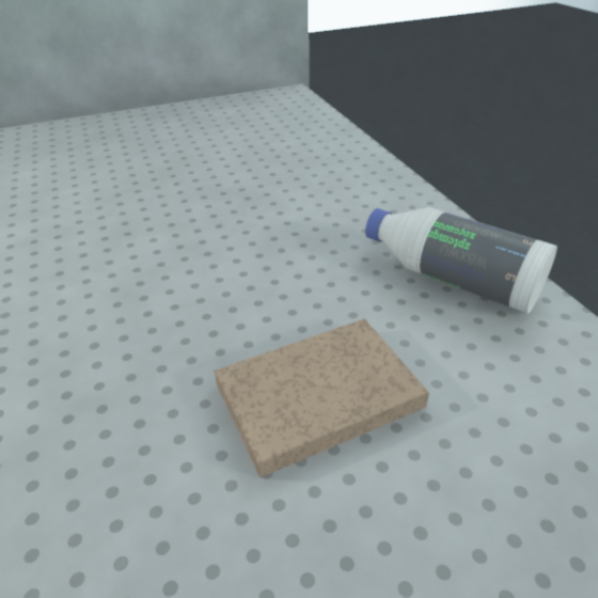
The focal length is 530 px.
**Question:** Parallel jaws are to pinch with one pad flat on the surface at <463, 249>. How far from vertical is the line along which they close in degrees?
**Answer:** 49

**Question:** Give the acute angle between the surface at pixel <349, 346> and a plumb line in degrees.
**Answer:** 90

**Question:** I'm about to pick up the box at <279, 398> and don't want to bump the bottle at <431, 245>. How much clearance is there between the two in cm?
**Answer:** 8.2

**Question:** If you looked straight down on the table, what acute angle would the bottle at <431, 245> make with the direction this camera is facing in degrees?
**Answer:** 53

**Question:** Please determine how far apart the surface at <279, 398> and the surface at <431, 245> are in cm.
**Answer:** 19.4

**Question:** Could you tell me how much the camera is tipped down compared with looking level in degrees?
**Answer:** 39

